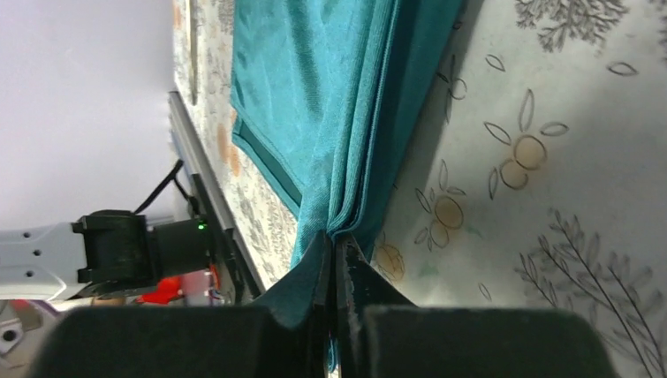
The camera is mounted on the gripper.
<question>Distance of the surface at <23, 83> from the lens in mm?</question>
<answer>534 mm</answer>
<question>Find which of the surface at <476, 270> and the surface at <195, 262> lies farther from the camera.</question>
<answer>The surface at <195, 262></answer>
<question>From where the camera is, is the surface at <553, 114> the more distant one compared to the surface at <49, 264>?</question>
<answer>No</answer>
<question>i need the depth for the surface at <140, 174>
Use mm.</question>
<answer>707 mm</answer>
<question>Estimate the distance from the camera to the surface at <344, 211>. Use mm.</question>
<answer>140 mm</answer>
<question>distance between the surface at <553, 114> and the surface at <195, 262> in mm?</question>
<answer>414 mm</answer>
<question>The surface at <140, 174> and the surface at <49, 264>: distance in mm?</question>
<answer>397 mm</answer>
